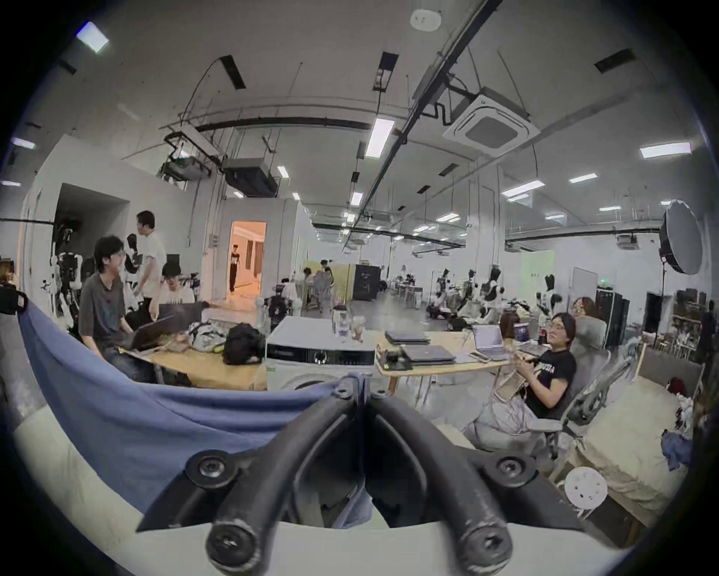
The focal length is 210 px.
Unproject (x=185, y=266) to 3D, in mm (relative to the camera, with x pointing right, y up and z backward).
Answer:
(-4615, 589, -4427)

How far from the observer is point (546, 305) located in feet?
8.310

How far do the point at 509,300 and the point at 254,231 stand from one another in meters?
6.660

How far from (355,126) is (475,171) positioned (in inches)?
143.43

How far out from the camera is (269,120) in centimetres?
261.7

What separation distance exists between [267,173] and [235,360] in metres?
5.000

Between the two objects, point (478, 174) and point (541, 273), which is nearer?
point (541, 273)

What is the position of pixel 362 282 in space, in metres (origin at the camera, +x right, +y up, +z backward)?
(0.102, 0.210, -7.393)

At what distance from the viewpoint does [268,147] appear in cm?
559.5

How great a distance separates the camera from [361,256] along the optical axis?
7856mm

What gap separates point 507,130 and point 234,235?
676.9 centimetres

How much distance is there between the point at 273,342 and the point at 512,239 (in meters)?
10.010

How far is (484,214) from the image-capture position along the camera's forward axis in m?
5.384

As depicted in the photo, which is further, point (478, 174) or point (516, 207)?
point (516, 207)

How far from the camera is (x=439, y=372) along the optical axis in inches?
42.92

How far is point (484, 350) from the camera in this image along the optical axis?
136.9 cm

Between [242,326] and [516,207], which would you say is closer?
[242,326]

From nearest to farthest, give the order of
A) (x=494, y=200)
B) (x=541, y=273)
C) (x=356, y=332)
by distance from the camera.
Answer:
(x=356, y=332) < (x=541, y=273) < (x=494, y=200)

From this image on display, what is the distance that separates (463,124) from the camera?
196.5 cm

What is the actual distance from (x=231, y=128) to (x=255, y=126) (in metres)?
0.687

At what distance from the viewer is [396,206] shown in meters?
8.478

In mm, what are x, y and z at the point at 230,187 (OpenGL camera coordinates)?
(-3874, 3027, -5209)

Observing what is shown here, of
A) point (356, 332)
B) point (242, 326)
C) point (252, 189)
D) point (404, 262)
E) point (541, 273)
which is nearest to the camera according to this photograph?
point (242, 326)
